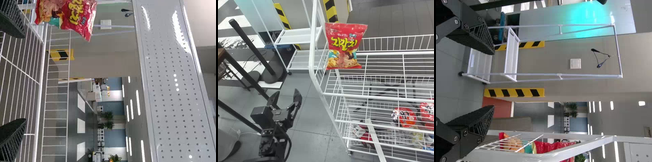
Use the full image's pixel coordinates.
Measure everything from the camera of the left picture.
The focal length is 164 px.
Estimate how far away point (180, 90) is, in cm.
50.8
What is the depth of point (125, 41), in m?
1.72
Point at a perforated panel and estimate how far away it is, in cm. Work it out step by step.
Location: (179, 82)
Edges: (144, 93), (204, 84)
Apparent size = sqrt((204 - 144)**2 + (93 - 84)**2) = 61 px
Actual size ~ 19.1 cm
Distance from the camera = focal length * actual size / apparent size = 164 * 19.1 / 61 = 51.4 cm
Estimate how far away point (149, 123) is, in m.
0.48
